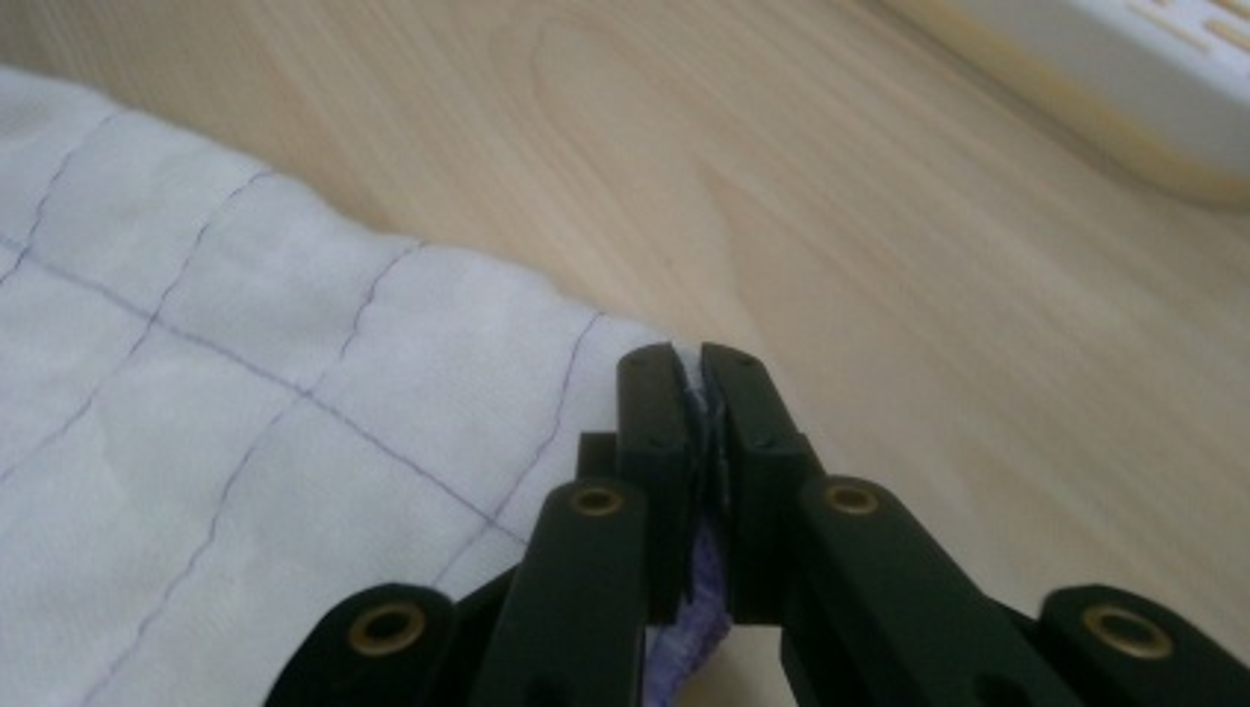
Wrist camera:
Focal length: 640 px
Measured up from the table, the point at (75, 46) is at 0.000 meters.
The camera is 0.126 meters above the table.
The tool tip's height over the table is 0.021 meters.
